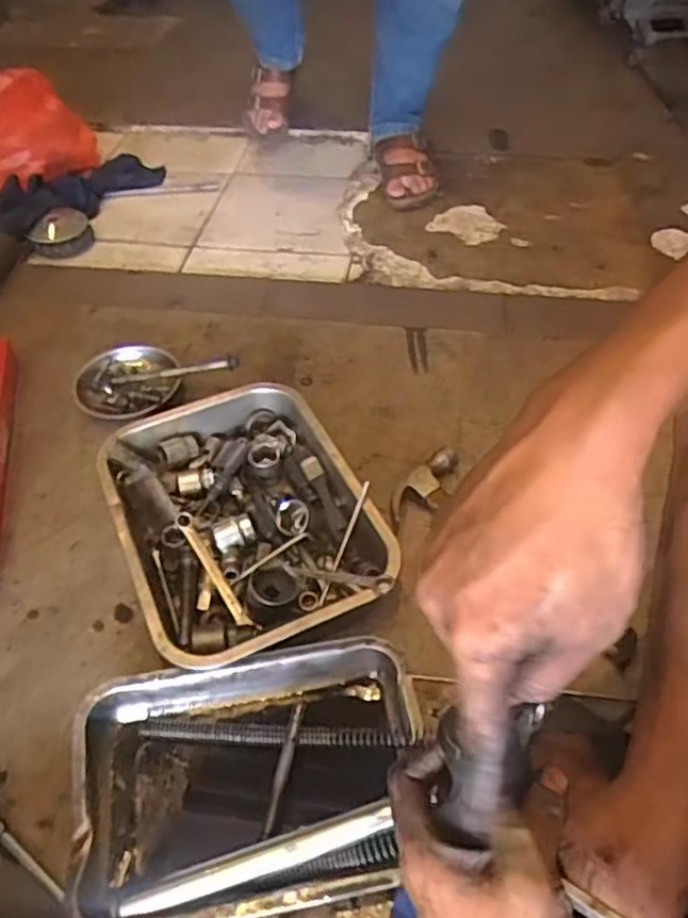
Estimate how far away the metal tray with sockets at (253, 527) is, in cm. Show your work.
Endpoints: (137, 601), (381, 513)
True span ≈ 29.9 cm
Apparent span = √((381 - 137)² + (601 - 513)²) = 259 px
Focal length ≈ 700 px
Distance from the camera = focal length × true span / apparent span = 700 × 29.9 / 259 = 80.8 cm
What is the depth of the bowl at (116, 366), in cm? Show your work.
Endpoints: (74, 382), (182, 382)
True span ≈ 15.2 cm
Apparent span = 182 - 74 = 108 px
Distance from the camera = focal length × true span / apparent span = 700 × 15.2 / 108 = 98.5 cm
